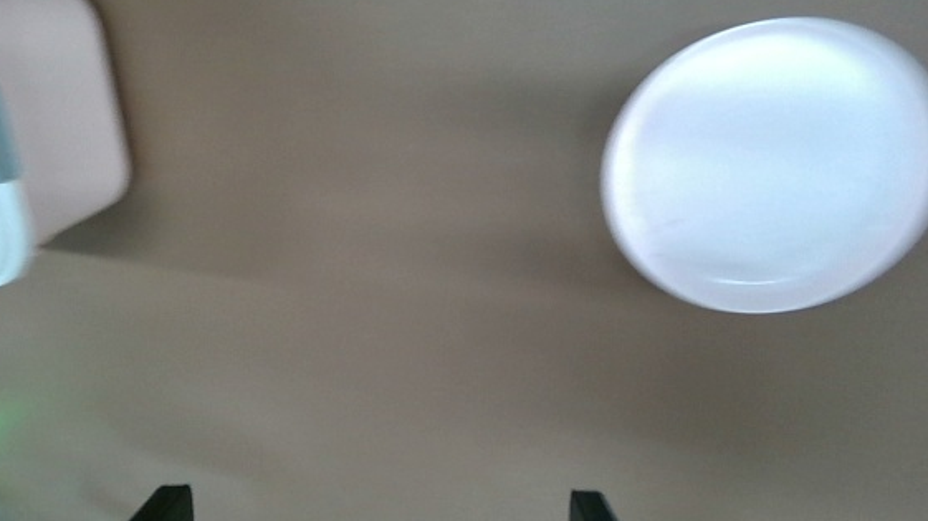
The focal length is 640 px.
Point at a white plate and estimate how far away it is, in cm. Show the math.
Pixel: (776, 166)
Opposite edges: (775, 20), (775, 310)
Apparent span = 310 − 20 = 290 px
Real span ≈ 18.2 cm
Depth = focal length × real span / apparent span = 640 × 18.2 / 290 = 40.2 cm
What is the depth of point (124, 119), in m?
0.555
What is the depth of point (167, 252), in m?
0.598
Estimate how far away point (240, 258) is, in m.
0.573
